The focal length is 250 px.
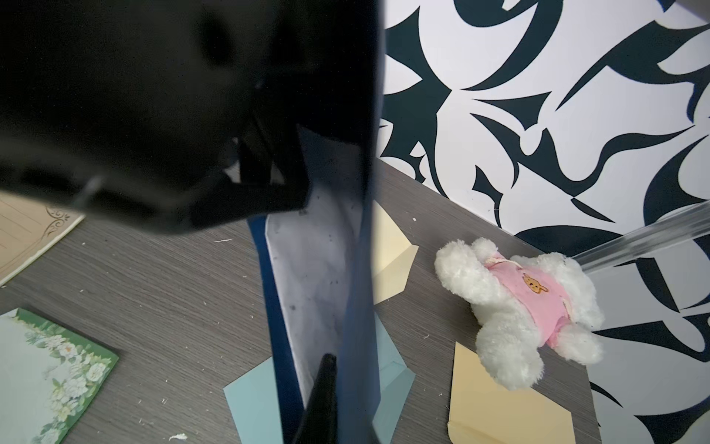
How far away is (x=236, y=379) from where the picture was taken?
29.2cm

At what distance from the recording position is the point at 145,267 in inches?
12.54

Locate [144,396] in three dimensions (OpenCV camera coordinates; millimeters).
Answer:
(-209, 170, 262)

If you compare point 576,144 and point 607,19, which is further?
point 576,144

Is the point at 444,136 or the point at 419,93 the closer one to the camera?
the point at 419,93

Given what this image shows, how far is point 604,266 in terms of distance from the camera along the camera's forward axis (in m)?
0.56

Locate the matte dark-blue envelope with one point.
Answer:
[361, 300]

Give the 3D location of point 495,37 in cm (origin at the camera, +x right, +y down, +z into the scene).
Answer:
(24.1, -27.3, 38.8)

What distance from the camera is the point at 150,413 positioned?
257mm

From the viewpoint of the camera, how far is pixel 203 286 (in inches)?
12.88

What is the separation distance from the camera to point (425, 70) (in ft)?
1.47

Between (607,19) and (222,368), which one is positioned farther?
(607,19)

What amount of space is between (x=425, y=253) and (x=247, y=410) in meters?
0.36

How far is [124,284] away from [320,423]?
354 mm

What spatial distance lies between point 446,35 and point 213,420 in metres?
0.59

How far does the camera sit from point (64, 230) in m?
0.31

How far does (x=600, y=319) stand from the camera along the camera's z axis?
0.40 meters

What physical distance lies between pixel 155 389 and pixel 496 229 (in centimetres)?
66.2
